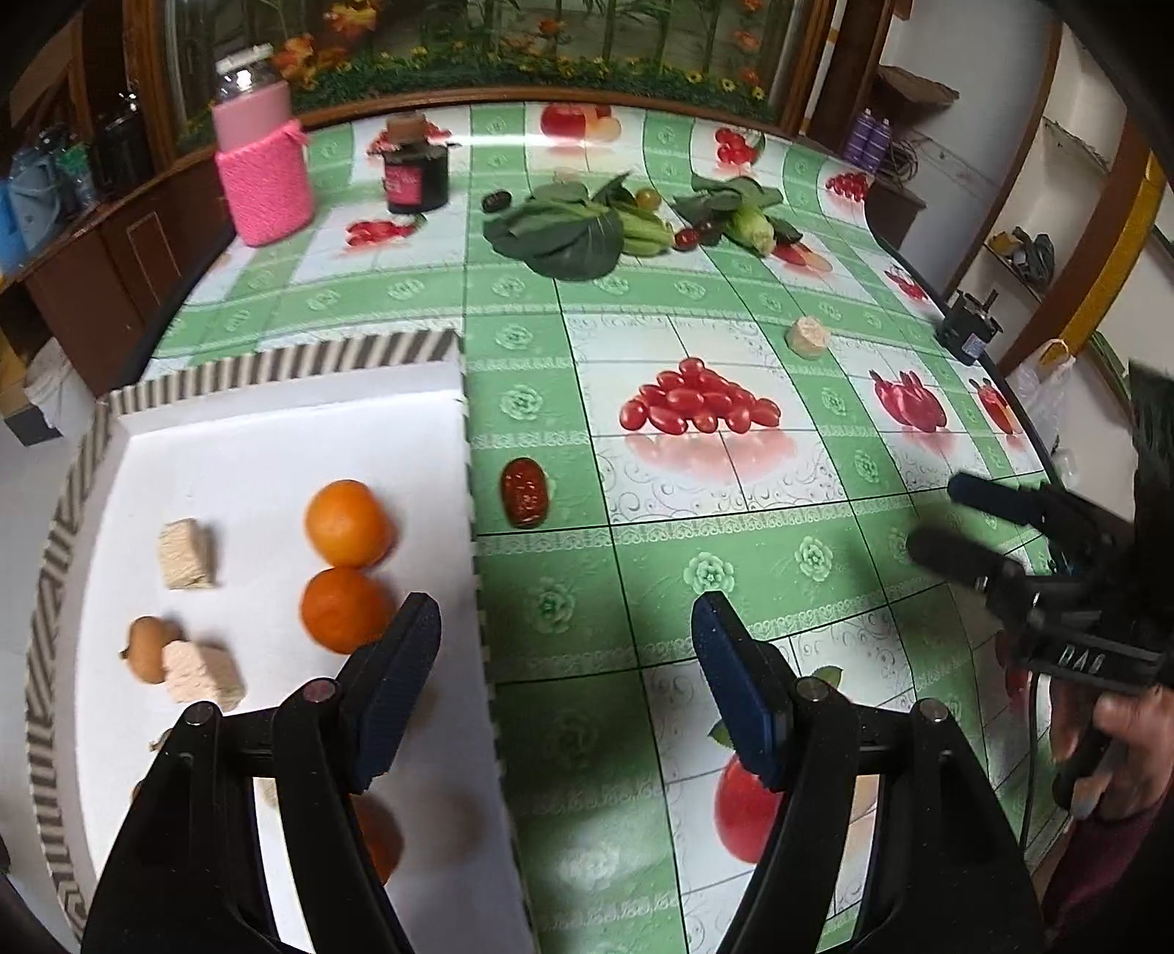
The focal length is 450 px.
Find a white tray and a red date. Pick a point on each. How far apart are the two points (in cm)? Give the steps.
White tray: at (293, 456), depth ≈ 18.5 cm
Red date: at (525, 492), depth ≈ 17.6 cm
Offset in the image plane ≈ 11.3 cm
Depth offset = 18.5 - 17.6 = 0.9 cm
Total distance = √(offset in the image plane² + depth offset²) = √(11.3² + 0.9²) = 11.3 cm
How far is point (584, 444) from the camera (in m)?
0.21
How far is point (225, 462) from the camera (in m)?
0.18
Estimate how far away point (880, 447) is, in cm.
23.6
